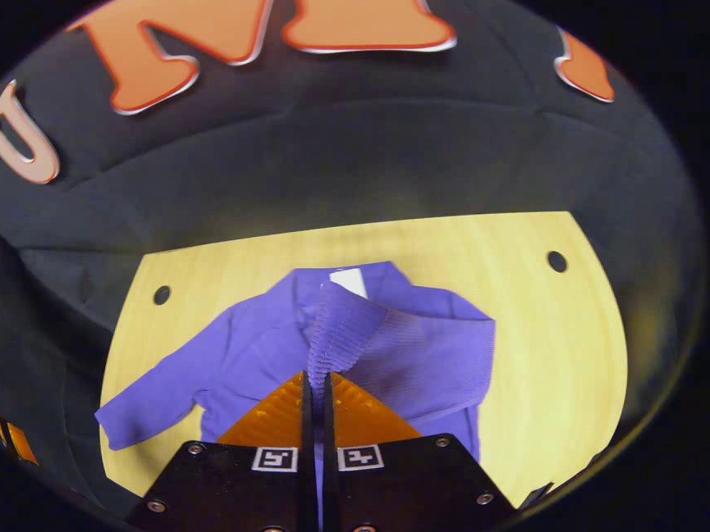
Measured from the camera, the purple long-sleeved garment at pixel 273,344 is 0.372 metres away.
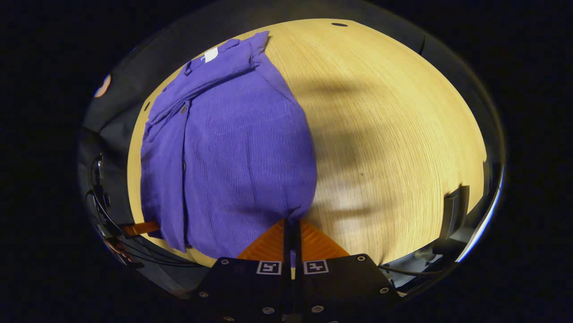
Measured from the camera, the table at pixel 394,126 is 0.129 metres away.
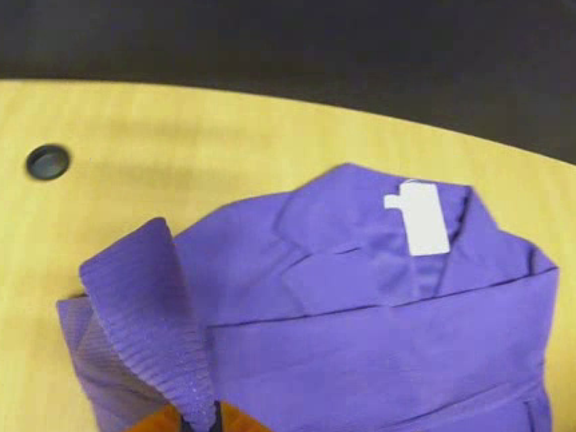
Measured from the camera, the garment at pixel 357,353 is 0.406 metres away.
